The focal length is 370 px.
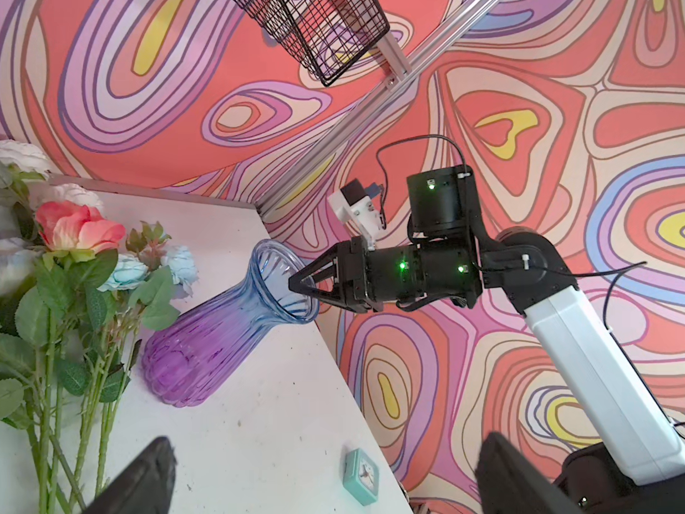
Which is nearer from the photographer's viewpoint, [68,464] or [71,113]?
[68,464]

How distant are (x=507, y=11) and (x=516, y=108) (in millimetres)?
180

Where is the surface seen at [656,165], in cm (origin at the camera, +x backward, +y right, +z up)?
(-63.0, 51.2, 14.1)

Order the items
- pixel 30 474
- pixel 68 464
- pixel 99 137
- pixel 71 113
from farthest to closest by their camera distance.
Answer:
pixel 99 137 → pixel 71 113 → pixel 68 464 → pixel 30 474

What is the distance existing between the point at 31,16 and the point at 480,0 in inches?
28.80

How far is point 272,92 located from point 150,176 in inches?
10.29

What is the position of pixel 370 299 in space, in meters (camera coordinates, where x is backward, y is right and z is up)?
(-0.394, 0.029, -0.041)

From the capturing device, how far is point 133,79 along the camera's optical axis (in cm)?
48.0

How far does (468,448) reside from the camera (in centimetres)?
76.9

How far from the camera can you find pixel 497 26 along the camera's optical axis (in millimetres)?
730

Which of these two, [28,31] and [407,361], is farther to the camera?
[407,361]

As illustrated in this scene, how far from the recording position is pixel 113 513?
67mm

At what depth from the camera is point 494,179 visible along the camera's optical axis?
738 mm

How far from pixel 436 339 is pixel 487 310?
0.12 m

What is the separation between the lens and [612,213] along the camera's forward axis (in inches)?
25.91

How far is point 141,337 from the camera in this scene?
1.570 feet

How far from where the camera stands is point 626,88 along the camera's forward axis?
0.65 meters

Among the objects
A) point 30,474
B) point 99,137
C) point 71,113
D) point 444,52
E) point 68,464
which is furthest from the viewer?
point 444,52

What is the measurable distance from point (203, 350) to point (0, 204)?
0.27m

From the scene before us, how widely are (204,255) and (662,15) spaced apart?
33.73 inches

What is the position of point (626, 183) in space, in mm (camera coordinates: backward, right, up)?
(-649, 477, 117)

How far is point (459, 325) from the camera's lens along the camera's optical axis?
769 millimetres

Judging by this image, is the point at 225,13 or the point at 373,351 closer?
the point at 225,13
